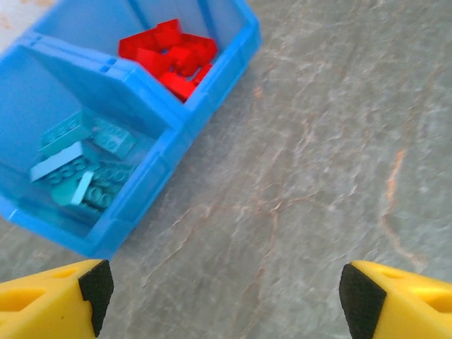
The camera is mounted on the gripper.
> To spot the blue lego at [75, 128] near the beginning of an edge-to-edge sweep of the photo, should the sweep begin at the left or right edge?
Left.
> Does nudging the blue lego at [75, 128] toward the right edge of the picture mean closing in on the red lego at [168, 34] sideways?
Yes.
